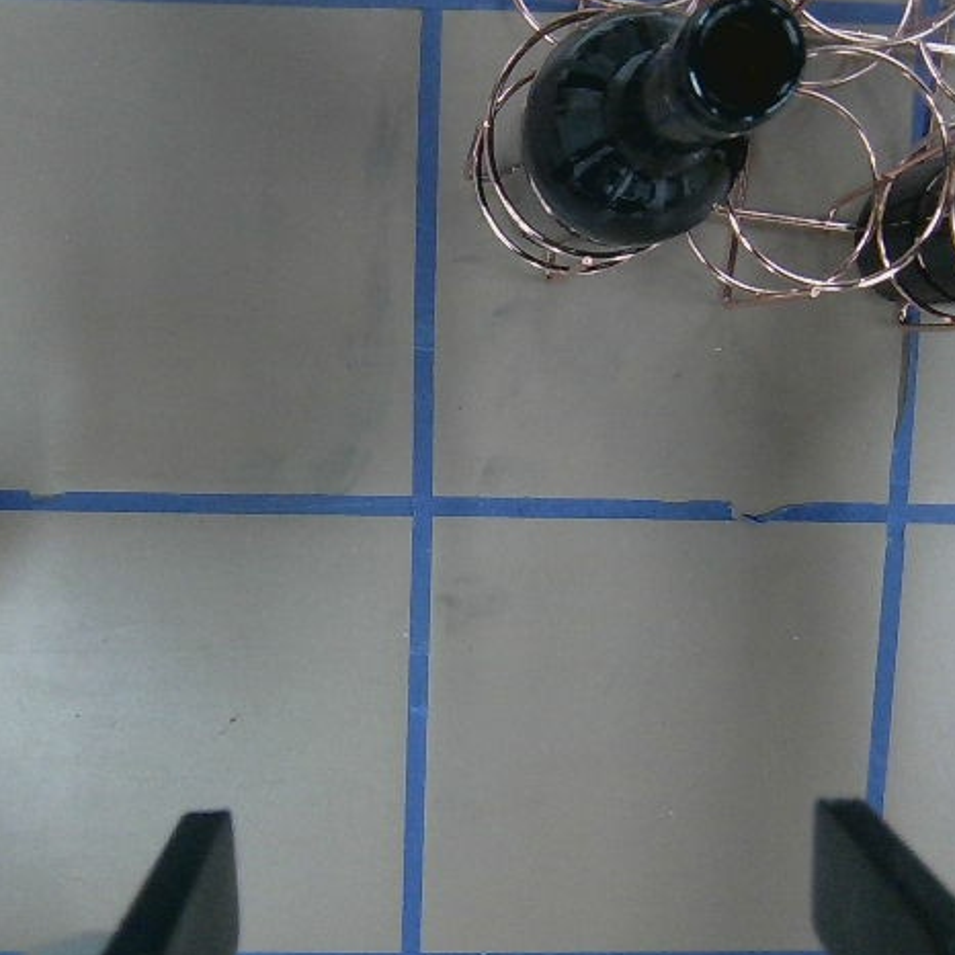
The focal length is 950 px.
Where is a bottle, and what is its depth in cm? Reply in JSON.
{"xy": [644, 101], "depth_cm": 23.9}
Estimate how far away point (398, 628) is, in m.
0.471
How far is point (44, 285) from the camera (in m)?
0.447
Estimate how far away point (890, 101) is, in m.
0.450
